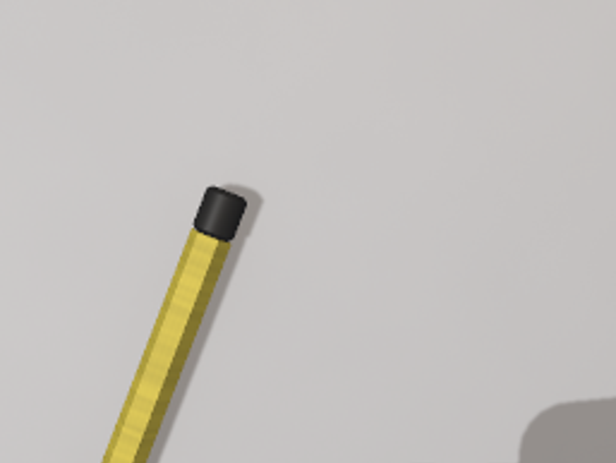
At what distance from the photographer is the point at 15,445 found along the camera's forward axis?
0.521ft

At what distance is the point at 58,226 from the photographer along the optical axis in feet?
0.52

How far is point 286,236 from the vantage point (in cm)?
15.6

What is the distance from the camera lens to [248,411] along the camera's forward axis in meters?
0.16

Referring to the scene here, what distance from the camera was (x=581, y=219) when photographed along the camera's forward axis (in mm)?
153

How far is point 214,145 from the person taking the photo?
15.6cm

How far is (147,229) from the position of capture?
15.7 cm
